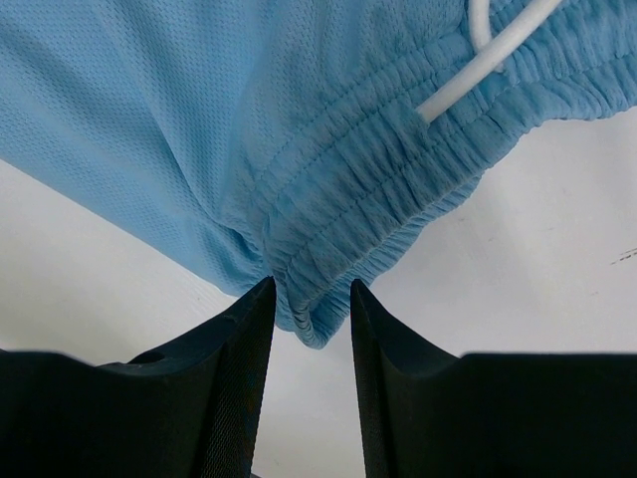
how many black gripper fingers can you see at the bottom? two of them
Is the spot at pixel (68,123) or is the spot at pixel (115,236) the farther one from the camera? the spot at pixel (115,236)
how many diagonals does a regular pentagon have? a regular pentagon has five diagonals.
How far into the scene is the white drawstring at pixel (488,60), counting from the camera? Roughly is fine. 12 centimetres
Say which is more distant from the camera: the gathered waistband at pixel (398,169) or the spot at pixel (191,261). the spot at pixel (191,261)
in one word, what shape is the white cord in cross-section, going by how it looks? round
Report the depth difference of the spot at pixel (402,203) with respect to the spot at pixel (576,395). Roughly is fine. 10 centimetres
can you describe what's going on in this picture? a piece of light blue fabric with a gathered, stitched edge is lying on a pale surface, with a white cord coming out of it near the top right. two black gripper fingers reach in from the bottom, on either side of a folded corner of the cloth.
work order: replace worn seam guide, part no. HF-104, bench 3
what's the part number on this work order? the part number is HF-104.
